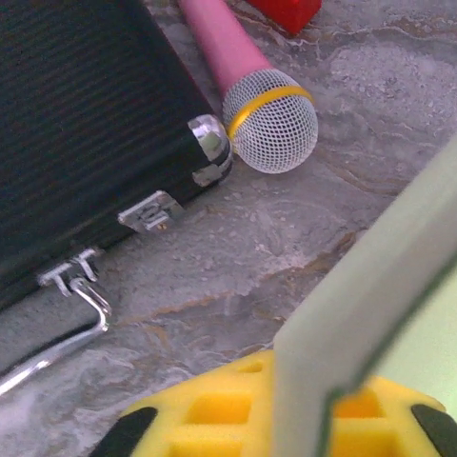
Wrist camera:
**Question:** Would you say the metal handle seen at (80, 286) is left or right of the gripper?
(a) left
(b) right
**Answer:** (a) left

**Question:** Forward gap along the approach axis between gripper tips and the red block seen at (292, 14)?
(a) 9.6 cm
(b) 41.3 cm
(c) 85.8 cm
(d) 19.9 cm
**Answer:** (d) 19.9 cm

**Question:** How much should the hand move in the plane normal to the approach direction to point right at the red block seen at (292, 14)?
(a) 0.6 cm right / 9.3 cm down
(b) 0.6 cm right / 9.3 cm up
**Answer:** (b) 0.6 cm right / 9.3 cm up

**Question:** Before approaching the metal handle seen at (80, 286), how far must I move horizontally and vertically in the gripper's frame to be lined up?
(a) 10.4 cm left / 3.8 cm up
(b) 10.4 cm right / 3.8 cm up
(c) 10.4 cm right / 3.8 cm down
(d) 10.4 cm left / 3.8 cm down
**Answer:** (d) 10.4 cm left / 3.8 cm down

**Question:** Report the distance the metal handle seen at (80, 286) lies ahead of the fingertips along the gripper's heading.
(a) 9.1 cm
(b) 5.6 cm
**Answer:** (a) 9.1 cm

